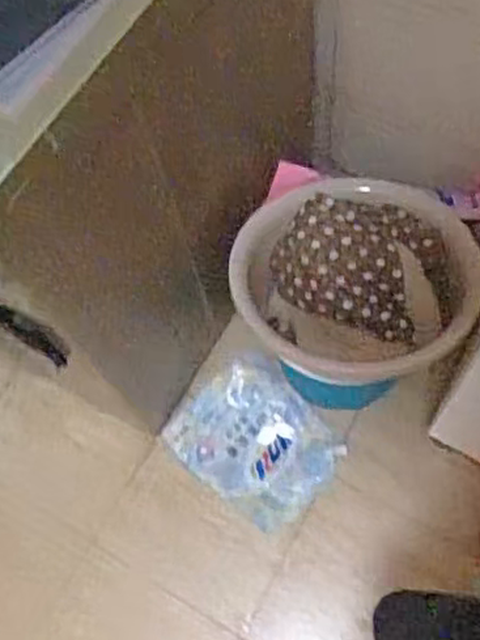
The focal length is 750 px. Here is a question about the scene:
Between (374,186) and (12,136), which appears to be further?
(374,186)

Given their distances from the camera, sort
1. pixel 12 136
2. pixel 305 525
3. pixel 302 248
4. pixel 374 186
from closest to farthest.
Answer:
pixel 12 136 → pixel 302 248 → pixel 374 186 → pixel 305 525

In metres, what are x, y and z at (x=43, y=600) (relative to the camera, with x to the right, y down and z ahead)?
(-0.323, 0.462, 1.308)

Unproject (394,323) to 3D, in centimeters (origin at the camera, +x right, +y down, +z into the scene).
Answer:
(21.0, 0.5, 100.8)

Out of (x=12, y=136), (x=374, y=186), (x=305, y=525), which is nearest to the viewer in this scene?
(x=12, y=136)

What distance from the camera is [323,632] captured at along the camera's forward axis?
1275 mm

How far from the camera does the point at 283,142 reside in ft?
3.924

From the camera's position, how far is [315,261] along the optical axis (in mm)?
1026

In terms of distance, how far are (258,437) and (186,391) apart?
0.156 metres

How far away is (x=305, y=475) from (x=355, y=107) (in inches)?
25.21

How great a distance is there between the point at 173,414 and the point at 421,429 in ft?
1.477

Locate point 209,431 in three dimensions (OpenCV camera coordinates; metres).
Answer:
(-0.053, 0.199, 1.383)

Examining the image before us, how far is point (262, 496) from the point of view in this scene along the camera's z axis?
52.77 inches

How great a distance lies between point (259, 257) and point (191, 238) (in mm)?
107

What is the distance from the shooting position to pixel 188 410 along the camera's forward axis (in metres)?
1.396

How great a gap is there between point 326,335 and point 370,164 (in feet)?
1.333

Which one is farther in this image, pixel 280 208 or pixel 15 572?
pixel 15 572

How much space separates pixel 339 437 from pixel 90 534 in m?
0.465

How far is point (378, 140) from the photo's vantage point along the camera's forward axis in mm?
1242

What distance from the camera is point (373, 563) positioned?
1.298 m

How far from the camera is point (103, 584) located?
1.302 metres

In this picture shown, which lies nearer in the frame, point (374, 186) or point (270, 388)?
point (374, 186)

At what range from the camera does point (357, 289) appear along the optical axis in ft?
3.308
